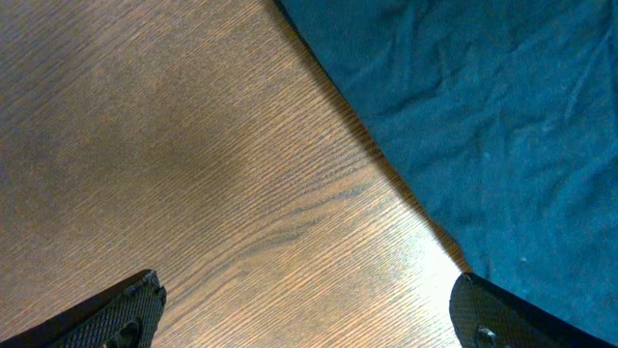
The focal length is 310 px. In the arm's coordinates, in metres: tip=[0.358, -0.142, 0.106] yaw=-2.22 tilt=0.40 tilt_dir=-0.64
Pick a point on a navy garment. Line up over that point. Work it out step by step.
Navy garment: pixel (475, 80)
Spot straight below the gripper: (307, 219)
Offset right in the picture: about 0.100 m
Offset up in the picture: about 0.087 m
Picture right, in the arm's axes = (cos(yaw), sin(yaw)) = (cos(-2.22), sin(-2.22)) = (-0.605, -0.797)
Picture up, in the arm's axes = (-sin(yaw), cos(yaw)) = (0.797, -0.605)
Move = offset right * picture right + offset up * picture up = 0.100 * (-0.605, -0.797) + 0.087 * (0.797, -0.605) = (0.009, -0.132) m
Goal = tip + move = (0.358, -0.142) + (0.009, -0.132) = (0.367, -0.274) m
Distance to move = sqrt(0.009^2 + (-0.132)^2) = 0.132 m
Lined up already (within 0.02 m)? 0.132 >= 0.02, so no
